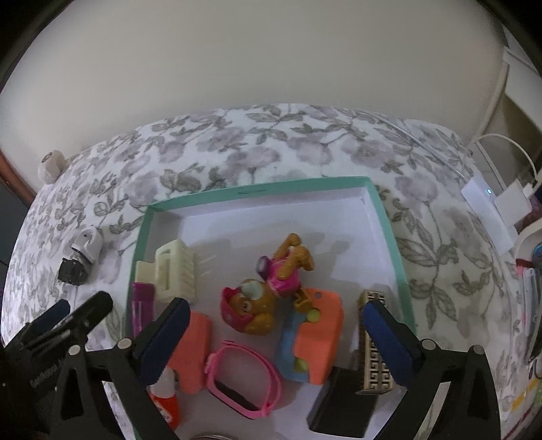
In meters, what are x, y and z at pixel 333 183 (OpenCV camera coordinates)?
(0.057, -0.053, 0.191)

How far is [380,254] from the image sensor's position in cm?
17.5

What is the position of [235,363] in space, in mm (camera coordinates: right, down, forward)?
(-31, 99, 143)

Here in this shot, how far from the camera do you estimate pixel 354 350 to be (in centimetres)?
14.0

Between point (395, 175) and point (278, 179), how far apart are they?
5.81 inches

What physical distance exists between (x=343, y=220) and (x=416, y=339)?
14.4 centimetres

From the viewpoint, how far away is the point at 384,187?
0.214m

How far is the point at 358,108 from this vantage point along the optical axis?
30.7 cm

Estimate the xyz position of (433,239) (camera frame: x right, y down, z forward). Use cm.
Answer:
(17.2, 0.1, 17.9)

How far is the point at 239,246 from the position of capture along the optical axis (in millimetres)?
192

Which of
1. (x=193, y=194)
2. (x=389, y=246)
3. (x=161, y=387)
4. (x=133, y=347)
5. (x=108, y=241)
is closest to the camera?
(x=133, y=347)

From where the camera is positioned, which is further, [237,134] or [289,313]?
[237,134]

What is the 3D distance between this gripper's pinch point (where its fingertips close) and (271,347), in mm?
53

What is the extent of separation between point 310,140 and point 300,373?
26.5cm

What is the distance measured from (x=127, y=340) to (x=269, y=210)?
17.0 cm

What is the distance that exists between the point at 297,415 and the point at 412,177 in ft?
0.947

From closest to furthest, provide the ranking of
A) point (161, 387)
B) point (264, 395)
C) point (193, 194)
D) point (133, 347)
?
point (133, 347) → point (161, 387) → point (264, 395) → point (193, 194)

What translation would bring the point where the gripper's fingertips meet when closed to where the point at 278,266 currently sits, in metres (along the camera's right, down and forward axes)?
(0.002, -0.017, 0.018)

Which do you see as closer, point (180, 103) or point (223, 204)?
point (223, 204)

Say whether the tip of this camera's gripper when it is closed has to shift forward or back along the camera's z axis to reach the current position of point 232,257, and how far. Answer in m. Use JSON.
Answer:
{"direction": "forward", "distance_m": 0.058}

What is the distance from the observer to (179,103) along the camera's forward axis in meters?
0.329

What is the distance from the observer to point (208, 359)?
133mm

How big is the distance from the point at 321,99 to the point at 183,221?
0.314 metres

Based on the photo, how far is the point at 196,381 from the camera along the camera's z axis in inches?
4.83

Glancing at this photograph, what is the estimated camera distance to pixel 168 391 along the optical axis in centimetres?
10.6

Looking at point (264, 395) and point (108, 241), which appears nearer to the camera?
point (264, 395)

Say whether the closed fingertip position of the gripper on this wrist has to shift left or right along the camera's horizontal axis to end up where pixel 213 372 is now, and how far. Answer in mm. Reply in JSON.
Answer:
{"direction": "left", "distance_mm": 46}
